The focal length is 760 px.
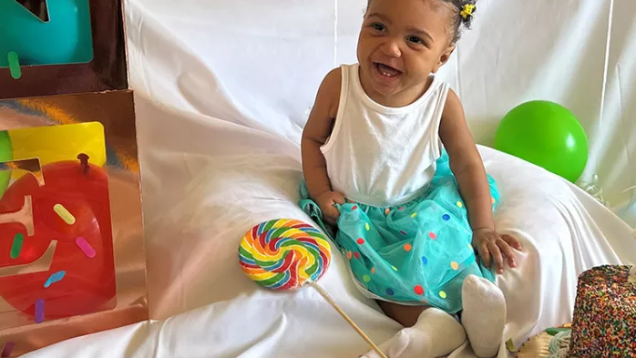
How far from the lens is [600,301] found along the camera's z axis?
1185 mm

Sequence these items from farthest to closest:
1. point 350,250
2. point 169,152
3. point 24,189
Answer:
point 169,152 > point 350,250 > point 24,189

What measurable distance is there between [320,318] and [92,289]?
423mm

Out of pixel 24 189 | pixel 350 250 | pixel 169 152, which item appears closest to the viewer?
pixel 24 189

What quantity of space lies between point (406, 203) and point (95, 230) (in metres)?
0.69

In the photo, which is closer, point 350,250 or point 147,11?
point 350,250

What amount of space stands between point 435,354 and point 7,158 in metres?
0.82

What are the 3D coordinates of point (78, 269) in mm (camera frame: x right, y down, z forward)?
(-431, 163, 1389)

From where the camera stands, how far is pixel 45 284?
1372mm

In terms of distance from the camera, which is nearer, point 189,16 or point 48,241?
point 48,241

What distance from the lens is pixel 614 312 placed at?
1.16 m

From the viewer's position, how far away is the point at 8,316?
1.36m

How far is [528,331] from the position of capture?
1.44 metres

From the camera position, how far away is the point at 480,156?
6.20ft

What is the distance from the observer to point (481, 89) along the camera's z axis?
7.89 ft

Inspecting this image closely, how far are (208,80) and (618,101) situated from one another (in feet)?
4.23

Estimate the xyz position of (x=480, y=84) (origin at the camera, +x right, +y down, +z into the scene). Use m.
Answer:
(0.52, -0.30, 2.41)

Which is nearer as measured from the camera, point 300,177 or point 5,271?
point 5,271

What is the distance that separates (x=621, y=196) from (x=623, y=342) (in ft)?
3.90

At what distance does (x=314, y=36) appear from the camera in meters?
2.24

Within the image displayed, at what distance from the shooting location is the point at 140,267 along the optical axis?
143 centimetres

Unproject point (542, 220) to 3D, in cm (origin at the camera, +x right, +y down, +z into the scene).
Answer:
(49, 9, 163)

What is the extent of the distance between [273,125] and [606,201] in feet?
3.35
